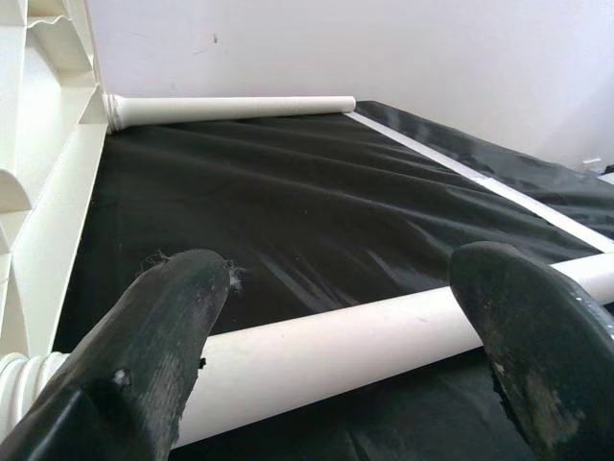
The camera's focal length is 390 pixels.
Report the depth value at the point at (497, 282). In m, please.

That's 0.081 m.

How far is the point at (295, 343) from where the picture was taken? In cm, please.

The depth is 18.9 cm.

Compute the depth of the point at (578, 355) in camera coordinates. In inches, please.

Looks like 2.4 in.

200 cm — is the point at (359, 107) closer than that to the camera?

yes

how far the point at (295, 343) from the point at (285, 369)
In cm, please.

I'd say 1.4 cm.

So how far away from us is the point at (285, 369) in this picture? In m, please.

It's 0.180 m away.

